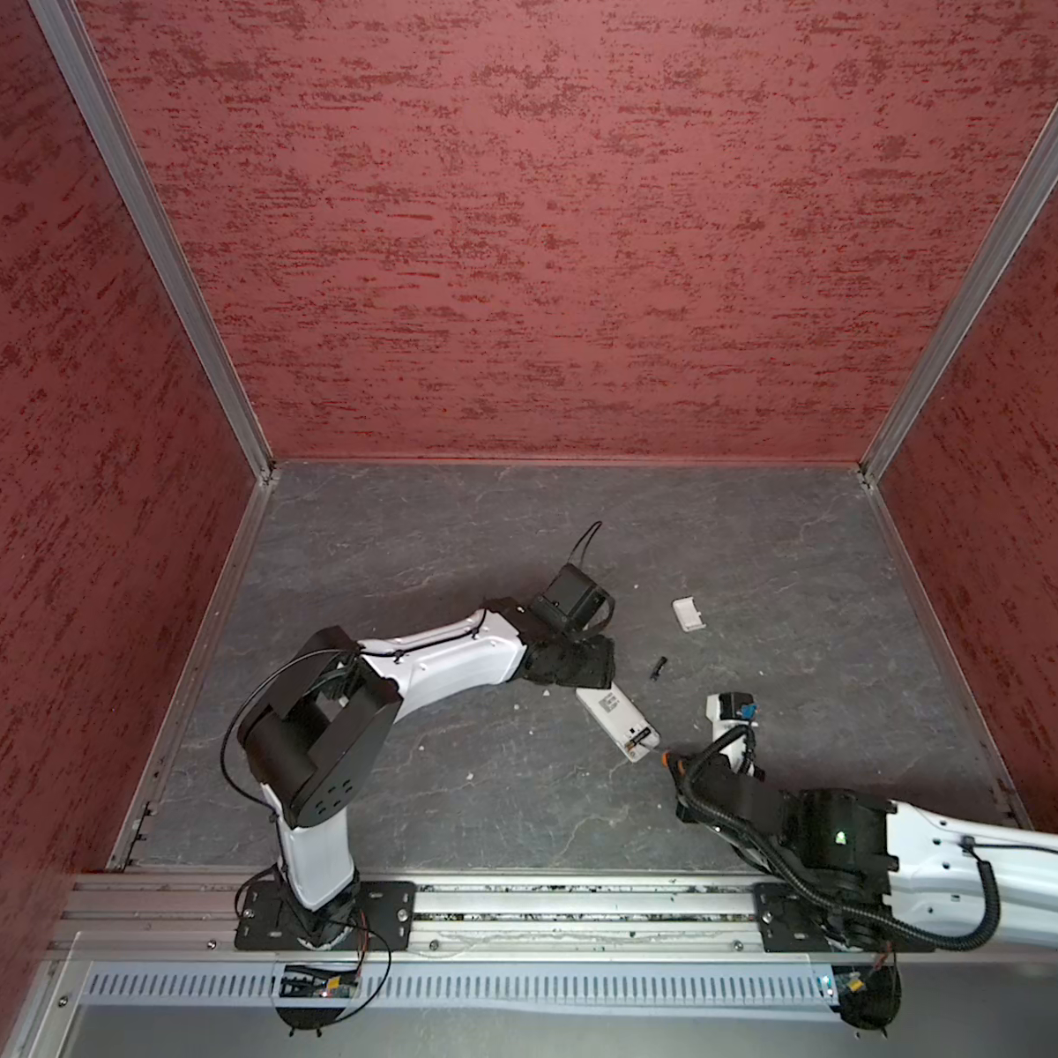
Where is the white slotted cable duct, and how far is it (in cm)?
(805, 981), 71.9 cm
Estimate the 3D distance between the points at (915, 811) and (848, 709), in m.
0.398
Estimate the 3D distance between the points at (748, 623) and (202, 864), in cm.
82.7
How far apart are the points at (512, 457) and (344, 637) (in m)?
0.802
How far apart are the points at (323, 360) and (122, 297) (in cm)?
30.4
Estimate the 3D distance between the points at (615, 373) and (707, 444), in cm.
25.9
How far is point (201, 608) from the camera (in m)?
1.068
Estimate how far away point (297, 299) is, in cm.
100.4
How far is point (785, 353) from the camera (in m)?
1.078
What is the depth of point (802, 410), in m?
1.180
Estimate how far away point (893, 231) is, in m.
0.919
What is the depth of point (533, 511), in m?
1.161
